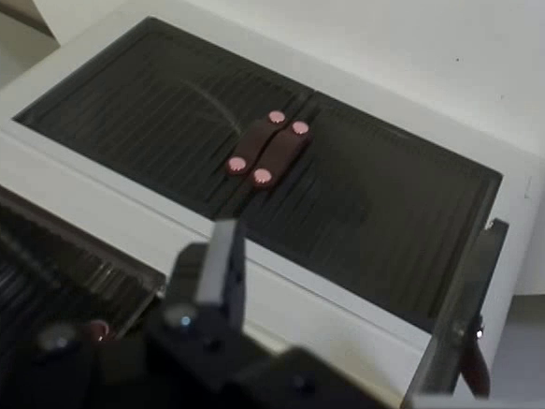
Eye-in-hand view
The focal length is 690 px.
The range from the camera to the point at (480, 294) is 0.550 m.
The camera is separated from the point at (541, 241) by 0.772 m.
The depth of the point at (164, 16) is 0.764 m.
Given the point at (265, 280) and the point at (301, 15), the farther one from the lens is the point at (301, 15).
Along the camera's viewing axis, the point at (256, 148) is 0.623 m out.
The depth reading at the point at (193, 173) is 0.603 m.
